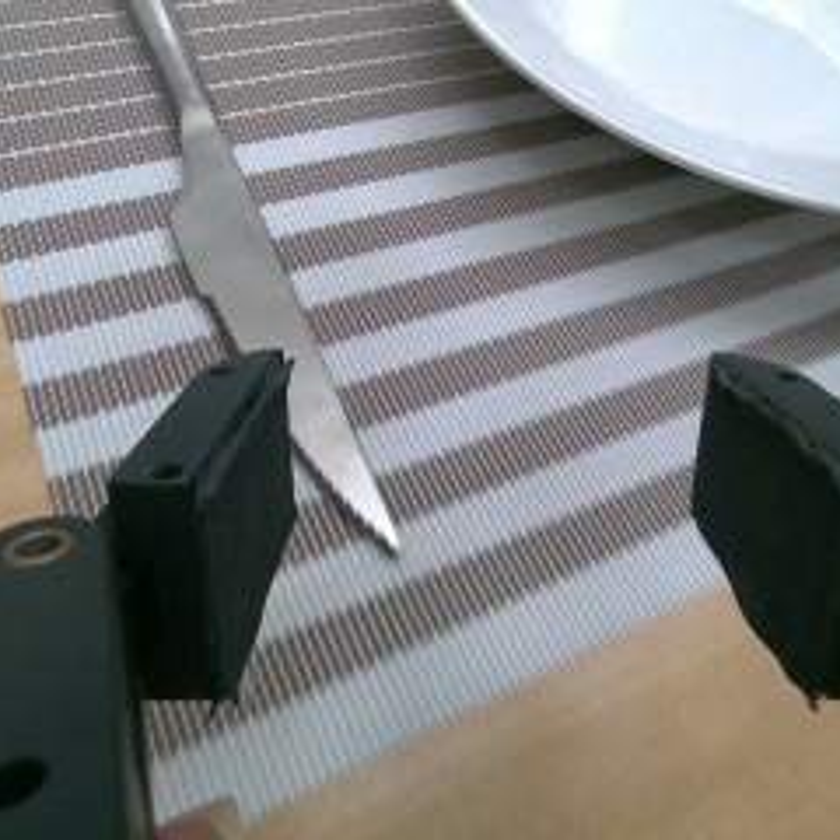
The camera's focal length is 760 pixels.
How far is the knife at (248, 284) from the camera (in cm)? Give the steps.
Real size: about 1.9 cm
Opposite edges: (206, 304), (283, 269)
Apparent size = sqrt((283 - 206)^2 + (304 - 269)^2) = 85 px
Distance = focal length * real size / apparent size = 760 * 1.9 / 85 = 17.0 cm
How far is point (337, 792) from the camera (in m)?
0.124
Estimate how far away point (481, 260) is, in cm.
19.0
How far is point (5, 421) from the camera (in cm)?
14.9
